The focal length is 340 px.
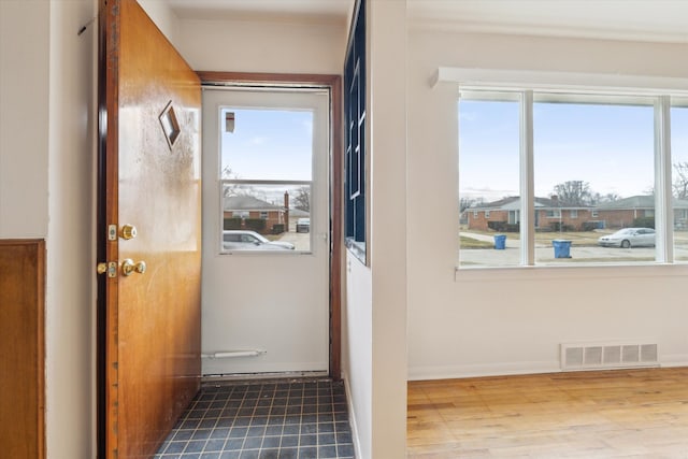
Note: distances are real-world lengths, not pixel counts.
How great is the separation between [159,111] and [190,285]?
102 cm

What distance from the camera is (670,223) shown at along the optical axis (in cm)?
266

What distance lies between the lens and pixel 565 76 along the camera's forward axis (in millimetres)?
2453

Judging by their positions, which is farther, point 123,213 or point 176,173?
point 176,173

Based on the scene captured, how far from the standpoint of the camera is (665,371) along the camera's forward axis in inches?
99.4

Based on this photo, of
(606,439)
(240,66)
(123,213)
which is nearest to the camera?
(123,213)

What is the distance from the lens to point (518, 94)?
2.54 meters

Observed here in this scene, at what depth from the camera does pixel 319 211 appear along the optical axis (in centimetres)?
247

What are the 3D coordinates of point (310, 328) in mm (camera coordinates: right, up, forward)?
(-243, -709, 2467)

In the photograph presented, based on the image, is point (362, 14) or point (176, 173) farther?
point (176, 173)

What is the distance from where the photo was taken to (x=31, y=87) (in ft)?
3.99

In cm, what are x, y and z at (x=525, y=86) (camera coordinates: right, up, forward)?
(131, 104, 249)

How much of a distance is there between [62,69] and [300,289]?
173 cm

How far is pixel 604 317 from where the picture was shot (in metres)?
2.56

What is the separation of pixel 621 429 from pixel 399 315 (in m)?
1.62

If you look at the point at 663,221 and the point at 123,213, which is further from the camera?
the point at 663,221

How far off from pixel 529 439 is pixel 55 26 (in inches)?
109

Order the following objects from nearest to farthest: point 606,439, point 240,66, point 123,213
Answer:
1. point 123,213
2. point 606,439
3. point 240,66

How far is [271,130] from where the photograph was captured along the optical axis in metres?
2.45

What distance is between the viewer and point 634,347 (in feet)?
8.44

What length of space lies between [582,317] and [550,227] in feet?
2.29

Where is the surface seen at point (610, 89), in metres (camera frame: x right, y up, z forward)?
(1.97, 1.03, 2.54)

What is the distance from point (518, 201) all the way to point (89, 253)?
2634 mm
